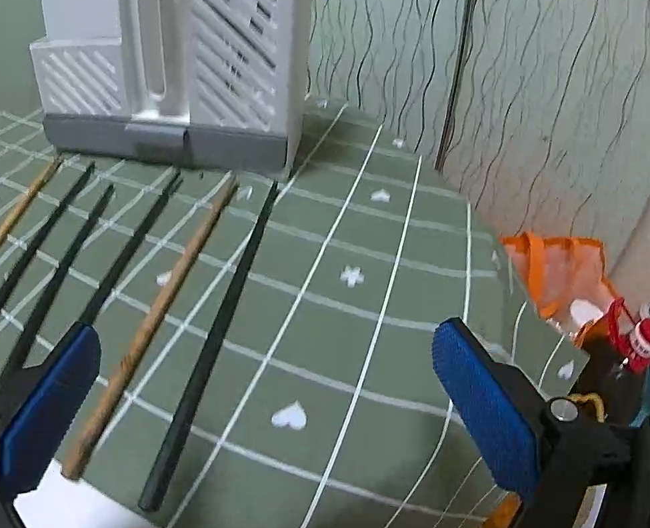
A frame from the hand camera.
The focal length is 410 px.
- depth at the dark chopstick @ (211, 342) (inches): 8
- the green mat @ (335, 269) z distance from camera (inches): 10
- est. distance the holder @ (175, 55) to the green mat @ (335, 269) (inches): 8
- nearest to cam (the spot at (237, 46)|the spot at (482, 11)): spot at (237, 46)
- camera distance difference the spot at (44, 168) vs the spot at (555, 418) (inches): 9
